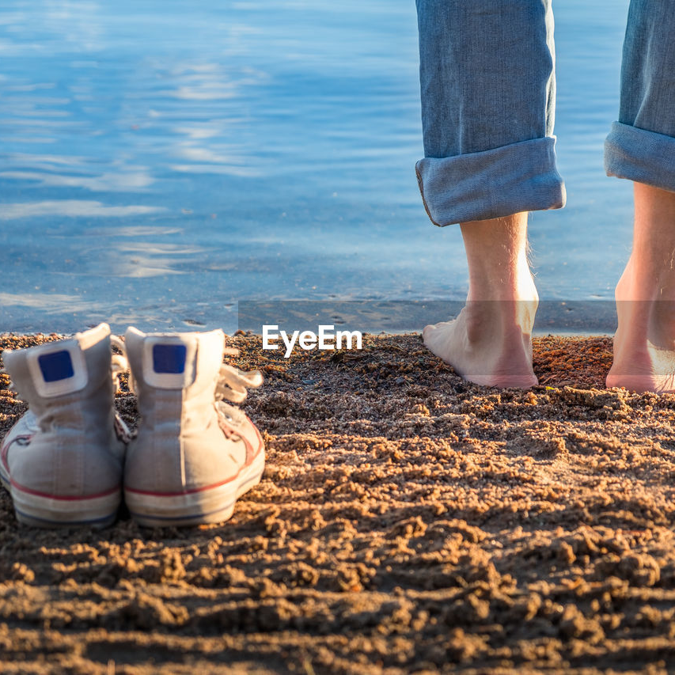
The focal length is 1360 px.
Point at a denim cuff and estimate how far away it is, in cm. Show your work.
Pixel: (491, 183)
Edges: (422, 192), (559, 172)
Size in the image = sqrt((559 - 422)**2 + (192 - 172)**2) = 138 px
Physical size ~ 14.3 cm
Depth = focal length * physical size / size in the image = 1360 * 14.3 / 138 = 140.9 cm
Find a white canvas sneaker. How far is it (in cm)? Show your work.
Pixel: (64, 433)
Edges: (62, 524), (68, 339)
Size in the image = sqrt((68 - 62)**2 + (524 - 339)**2) = 185 px
Physical size ~ 15.7 cm
Depth = focal length * physical size / size in the image = 1360 * 15.7 / 185 = 115.4 cm
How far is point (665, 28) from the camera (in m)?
1.386
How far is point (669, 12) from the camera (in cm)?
138.0
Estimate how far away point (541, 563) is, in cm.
110.6
